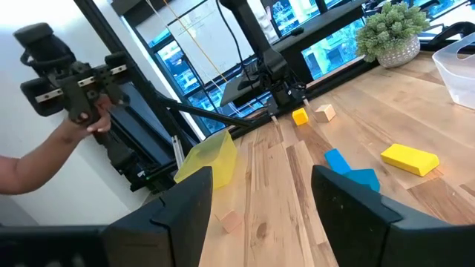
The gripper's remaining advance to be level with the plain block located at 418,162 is 17 centimetres.
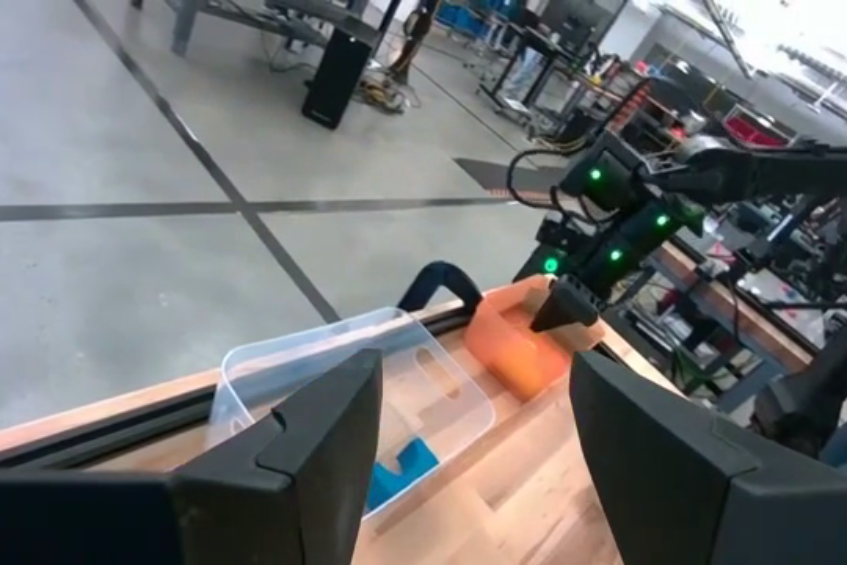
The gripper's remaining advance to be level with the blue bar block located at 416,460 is 24 centimetres.
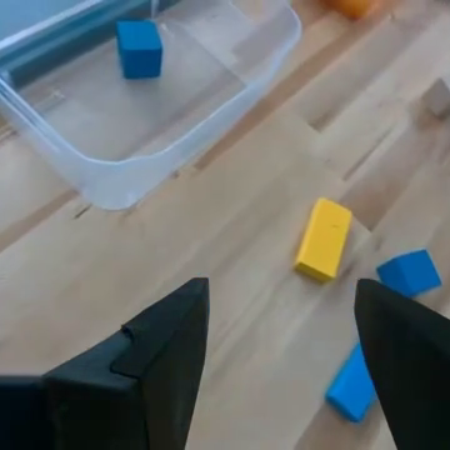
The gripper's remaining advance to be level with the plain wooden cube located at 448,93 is 32 centimetres.
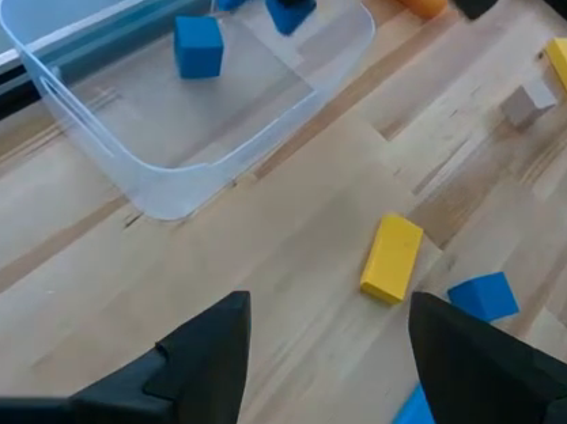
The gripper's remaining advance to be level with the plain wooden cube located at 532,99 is 32 centimetres.
